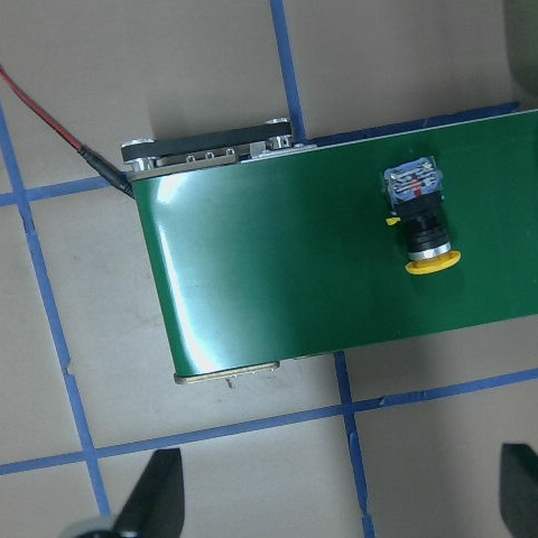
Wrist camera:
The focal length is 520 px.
(1) Aligning with the black connector seen at x=105, y=168. Lateral correction? Vertical correction?
(1) left 17.1 cm, up 11.1 cm (2) right 17.1 cm, down 11.1 cm (3) right 17.1 cm, up 11.1 cm (4) left 17.1 cm, down 11.1 cm
Solution: 1
(2) Looking down the gripper's axis, how far ahead of the tips is the black connector seen at x=105, y=168?
(1) 15.0 cm (2) 96.9 cm (3) 28.0 cm (4) 52.1 cm
Solution: 3
